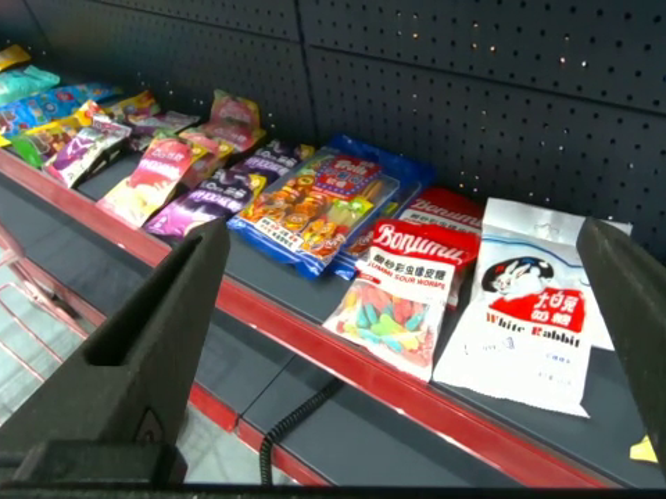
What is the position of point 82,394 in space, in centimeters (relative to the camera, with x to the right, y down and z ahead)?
(-4.1, 2.4, 7.8)

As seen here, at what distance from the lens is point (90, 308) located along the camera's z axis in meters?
1.133

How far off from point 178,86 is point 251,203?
439 mm

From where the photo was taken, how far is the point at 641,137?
453 millimetres

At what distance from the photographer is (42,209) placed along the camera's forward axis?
137.2cm

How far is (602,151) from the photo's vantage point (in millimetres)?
487

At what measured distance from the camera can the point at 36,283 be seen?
1149 mm

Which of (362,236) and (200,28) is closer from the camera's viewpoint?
(362,236)

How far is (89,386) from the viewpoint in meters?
0.079

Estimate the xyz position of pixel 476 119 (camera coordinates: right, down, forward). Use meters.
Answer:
(0.180, -0.162, 0.559)

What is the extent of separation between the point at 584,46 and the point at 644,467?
1.284ft

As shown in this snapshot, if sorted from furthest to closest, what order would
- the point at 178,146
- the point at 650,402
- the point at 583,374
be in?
the point at 178,146, the point at 583,374, the point at 650,402

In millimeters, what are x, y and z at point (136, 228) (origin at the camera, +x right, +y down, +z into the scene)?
(-272, -30, 658)

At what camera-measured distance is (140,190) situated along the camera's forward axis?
69.3cm

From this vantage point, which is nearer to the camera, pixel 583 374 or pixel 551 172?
pixel 583 374

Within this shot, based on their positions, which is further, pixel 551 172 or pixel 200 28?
pixel 200 28

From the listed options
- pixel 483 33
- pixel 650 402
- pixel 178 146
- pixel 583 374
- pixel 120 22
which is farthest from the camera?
pixel 120 22

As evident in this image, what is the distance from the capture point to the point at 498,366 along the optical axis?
41.2 cm

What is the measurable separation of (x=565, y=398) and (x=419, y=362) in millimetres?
133

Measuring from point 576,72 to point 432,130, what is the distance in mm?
197

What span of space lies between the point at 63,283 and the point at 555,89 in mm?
1189

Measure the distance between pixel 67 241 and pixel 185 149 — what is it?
751 mm

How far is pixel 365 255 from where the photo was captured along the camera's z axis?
539mm
